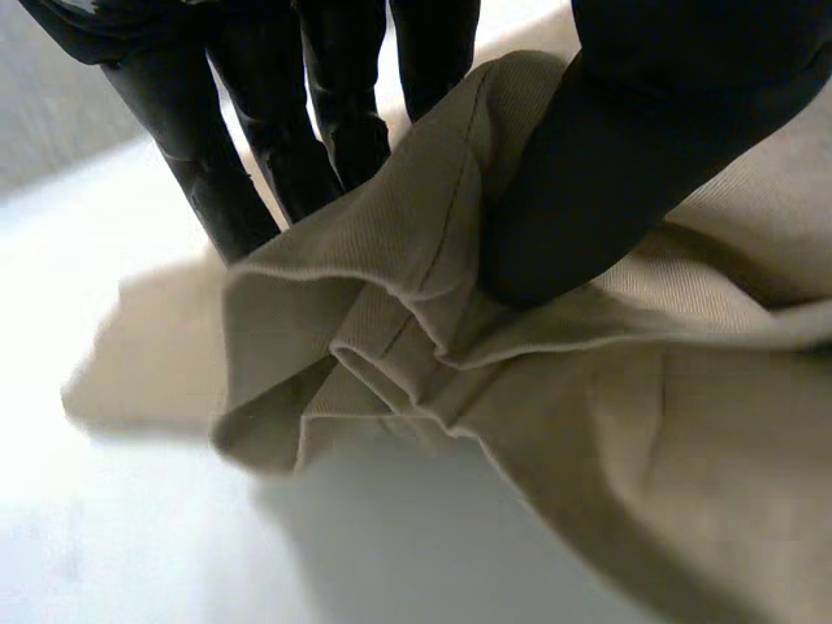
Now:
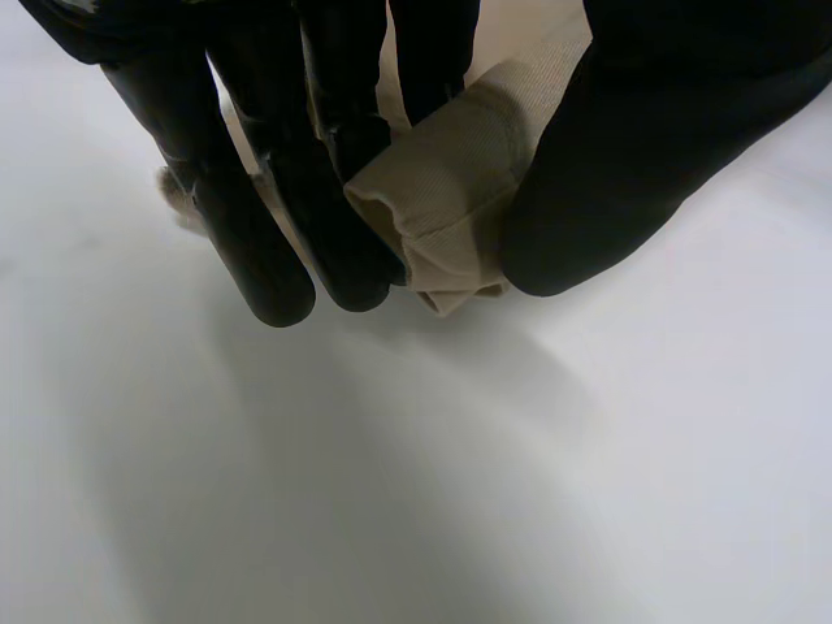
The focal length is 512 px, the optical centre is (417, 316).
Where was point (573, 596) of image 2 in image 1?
out of view
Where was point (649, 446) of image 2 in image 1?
out of view
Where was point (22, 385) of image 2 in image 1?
out of view
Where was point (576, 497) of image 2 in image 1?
out of view
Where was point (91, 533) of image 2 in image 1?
out of view
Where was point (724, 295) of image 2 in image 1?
out of view
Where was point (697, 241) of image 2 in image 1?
out of view
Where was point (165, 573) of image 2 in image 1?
out of view
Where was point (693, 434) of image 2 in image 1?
out of view
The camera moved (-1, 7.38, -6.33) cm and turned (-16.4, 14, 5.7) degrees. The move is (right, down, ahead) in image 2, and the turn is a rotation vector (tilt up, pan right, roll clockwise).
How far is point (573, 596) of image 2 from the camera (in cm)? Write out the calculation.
In image 1: out of view, so can't triangulate
Estimated depth ≈ 26.8 cm
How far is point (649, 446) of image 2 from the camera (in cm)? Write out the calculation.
In image 1: out of view, so can't triangulate
Estimated depth ≈ 29.7 cm
